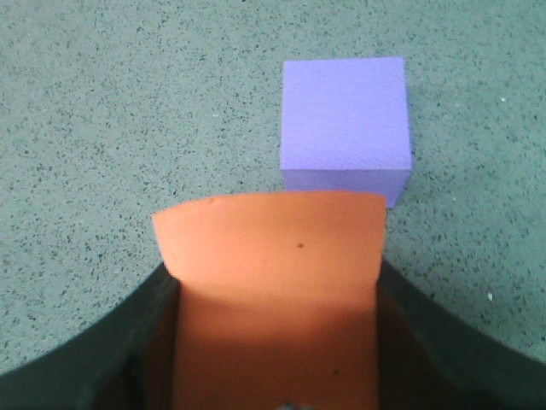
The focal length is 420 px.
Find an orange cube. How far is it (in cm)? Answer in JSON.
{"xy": [274, 282], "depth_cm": 9.7}
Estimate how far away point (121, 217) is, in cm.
26.3
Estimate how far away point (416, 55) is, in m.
0.277
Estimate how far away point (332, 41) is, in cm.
29.0
